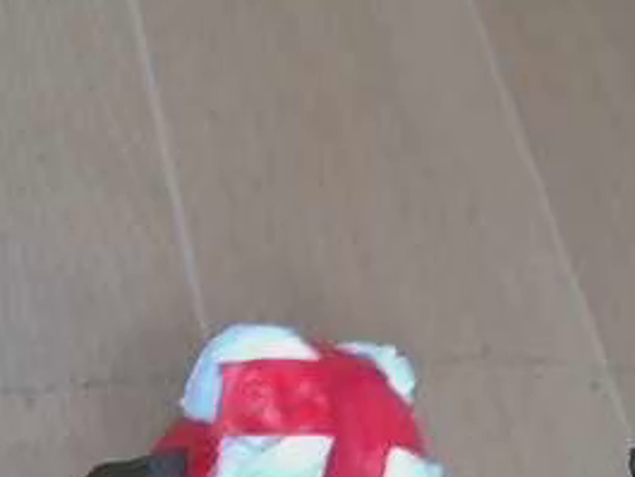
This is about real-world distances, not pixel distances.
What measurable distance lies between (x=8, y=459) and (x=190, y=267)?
72 millimetres

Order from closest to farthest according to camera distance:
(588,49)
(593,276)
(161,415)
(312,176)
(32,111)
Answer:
(161,415)
(32,111)
(312,176)
(593,276)
(588,49)

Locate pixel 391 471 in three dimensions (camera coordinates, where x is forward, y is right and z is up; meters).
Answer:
(0.220, 0.018, -0.055)

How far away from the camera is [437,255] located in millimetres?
308

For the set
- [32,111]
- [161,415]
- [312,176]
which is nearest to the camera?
[161,415]

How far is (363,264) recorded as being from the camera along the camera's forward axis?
296mm

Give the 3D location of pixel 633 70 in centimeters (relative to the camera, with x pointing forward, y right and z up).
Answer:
(38.4, 13.1, 6.9)

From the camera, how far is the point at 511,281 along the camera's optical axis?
315 millimetres

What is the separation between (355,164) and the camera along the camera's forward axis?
0.310 meters

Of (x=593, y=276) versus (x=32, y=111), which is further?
(x=593, y=276)

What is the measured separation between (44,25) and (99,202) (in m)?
0.061

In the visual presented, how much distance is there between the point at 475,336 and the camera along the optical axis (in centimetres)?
30.1

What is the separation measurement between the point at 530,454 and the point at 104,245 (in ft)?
0.476

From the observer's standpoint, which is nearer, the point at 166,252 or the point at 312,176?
the point at 166,252

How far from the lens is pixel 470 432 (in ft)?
0.939

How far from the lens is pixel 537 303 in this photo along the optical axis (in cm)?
31.6

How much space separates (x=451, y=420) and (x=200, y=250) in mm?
92

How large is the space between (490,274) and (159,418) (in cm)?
12.2

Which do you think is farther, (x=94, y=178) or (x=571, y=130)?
(x=571, y=130)

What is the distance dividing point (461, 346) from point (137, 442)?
0.350 ft

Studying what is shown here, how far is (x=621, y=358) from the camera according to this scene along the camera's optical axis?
0.321 metres

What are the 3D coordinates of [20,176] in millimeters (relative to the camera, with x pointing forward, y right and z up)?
(267, -83, 17)

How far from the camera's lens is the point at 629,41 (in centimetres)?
39.1
